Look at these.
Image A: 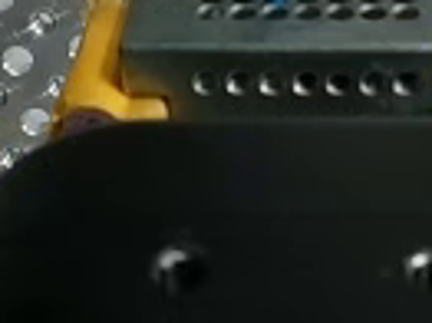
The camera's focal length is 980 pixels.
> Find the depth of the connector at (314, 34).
Maybe 127 mm.
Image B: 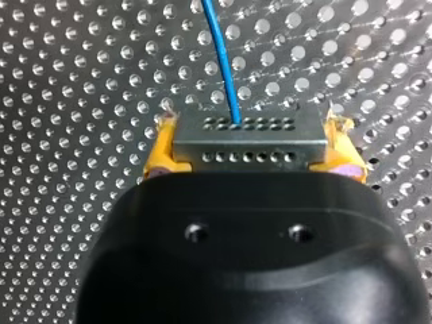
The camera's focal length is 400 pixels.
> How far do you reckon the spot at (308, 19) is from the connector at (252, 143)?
Approximately 160 mm.
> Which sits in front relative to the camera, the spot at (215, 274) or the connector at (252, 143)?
The spot at (215, 274) is in front.
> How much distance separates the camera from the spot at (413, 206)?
The spot at (413, 206) sits about 274 mm away.
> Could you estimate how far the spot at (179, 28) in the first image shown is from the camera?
The camera is 130 mm from the spot at (179, 28) in the first image shown.
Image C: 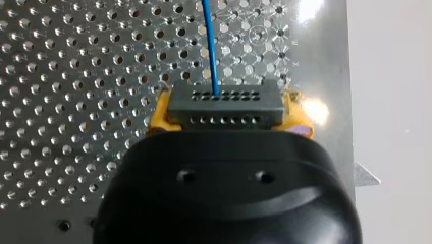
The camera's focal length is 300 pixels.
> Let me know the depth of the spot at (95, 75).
Around 285 mm.
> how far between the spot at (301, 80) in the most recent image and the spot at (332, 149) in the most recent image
About 74 mm apart.
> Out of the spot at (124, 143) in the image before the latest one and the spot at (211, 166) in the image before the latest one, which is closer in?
I'd say the spot at (211, 166) in the image before the latest one.
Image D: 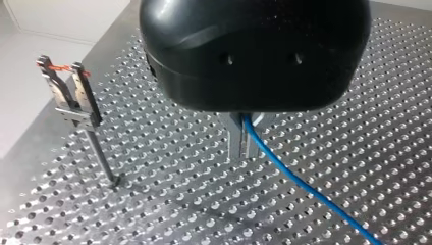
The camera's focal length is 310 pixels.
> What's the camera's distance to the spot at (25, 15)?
Its depth is about 1527 mm.
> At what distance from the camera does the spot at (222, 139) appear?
Roughly 398 mm.
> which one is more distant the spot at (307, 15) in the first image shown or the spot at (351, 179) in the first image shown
Farther: the spot at (307, 15) in the first image shown
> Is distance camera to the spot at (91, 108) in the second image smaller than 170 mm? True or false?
false
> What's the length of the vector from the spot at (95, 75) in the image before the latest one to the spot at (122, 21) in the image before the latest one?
Close to 56 mm.
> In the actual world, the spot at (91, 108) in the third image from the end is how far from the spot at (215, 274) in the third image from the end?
It's about 278 mm.
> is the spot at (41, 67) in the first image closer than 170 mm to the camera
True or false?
false
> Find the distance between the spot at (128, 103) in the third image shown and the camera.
Close to 290 mm.
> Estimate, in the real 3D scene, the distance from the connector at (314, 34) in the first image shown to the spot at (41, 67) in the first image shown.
184 mm
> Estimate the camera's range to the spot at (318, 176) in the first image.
Around 80 mm.
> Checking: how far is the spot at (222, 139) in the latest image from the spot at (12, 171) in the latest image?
About 247 mm.
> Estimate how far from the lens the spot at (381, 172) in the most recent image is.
Its depth is about 378 mm.
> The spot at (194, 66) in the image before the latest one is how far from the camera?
Estimated at 286 mm.
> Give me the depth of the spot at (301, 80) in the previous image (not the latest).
286 mm or so.
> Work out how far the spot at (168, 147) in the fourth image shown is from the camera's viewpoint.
I'd estimate 384 mm.
